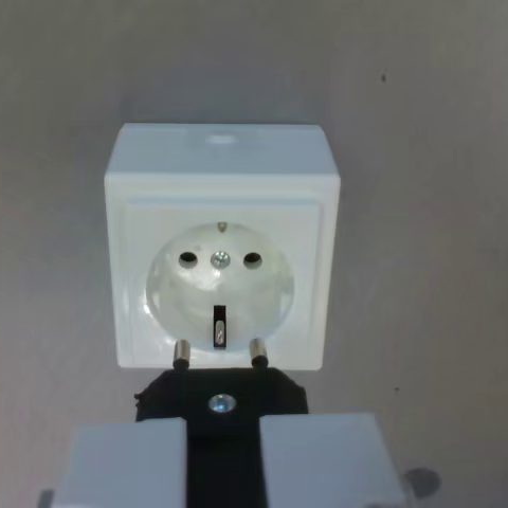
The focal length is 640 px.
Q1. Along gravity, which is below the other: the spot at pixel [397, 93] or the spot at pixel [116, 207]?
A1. The spot at pixel [397, 93].

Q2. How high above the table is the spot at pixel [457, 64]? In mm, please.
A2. 0 mm.

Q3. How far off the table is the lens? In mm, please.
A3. 202 mm.

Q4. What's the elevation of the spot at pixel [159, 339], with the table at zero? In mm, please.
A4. 52 mm.

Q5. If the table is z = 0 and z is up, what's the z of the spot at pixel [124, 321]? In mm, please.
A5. 50 mm.

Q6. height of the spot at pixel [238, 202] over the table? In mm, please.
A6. 51 mm.

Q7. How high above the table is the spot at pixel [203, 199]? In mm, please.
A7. 51 mm.

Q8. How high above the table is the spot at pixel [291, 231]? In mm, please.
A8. 53 mm.

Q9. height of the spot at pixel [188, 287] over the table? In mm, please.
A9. 34 mm.

